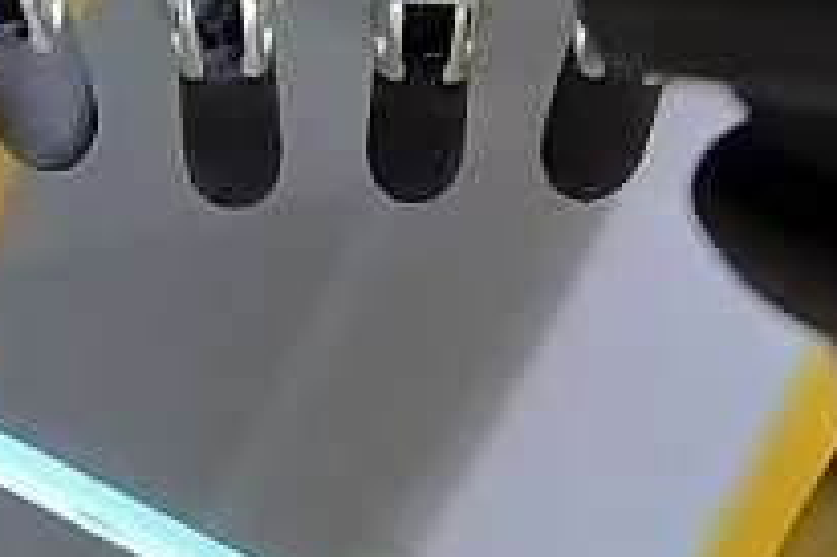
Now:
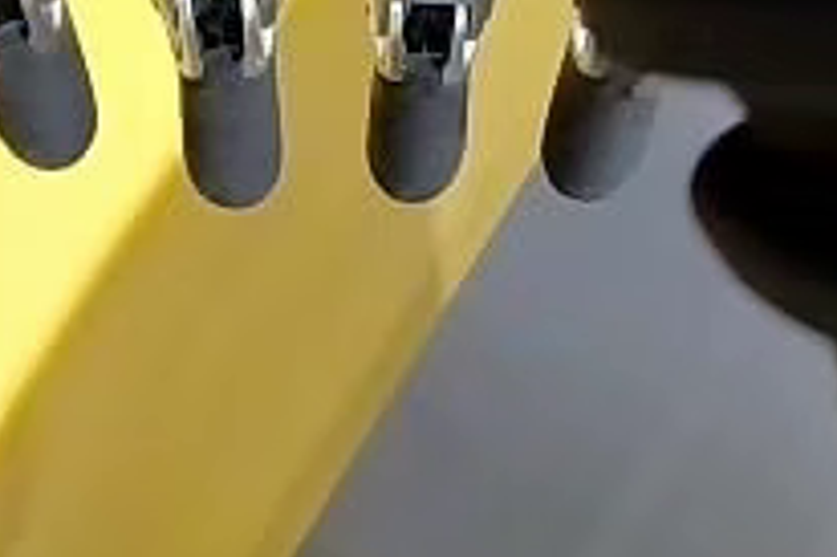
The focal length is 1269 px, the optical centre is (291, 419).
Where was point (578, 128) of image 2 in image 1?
on the gripper
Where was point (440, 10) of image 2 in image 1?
on the gripper
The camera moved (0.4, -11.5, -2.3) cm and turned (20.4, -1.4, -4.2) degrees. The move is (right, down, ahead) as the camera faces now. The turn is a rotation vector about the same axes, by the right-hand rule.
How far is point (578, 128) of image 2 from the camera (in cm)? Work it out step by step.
Same point in image 1: it moves with the camera, so can't triangulate
Estimated depth ~ 16.5 cm
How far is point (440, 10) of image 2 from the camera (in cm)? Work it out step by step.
Same point in image 1: it moves with the camera, so can't triangulate
Estimated depth ~ 15.6 cm
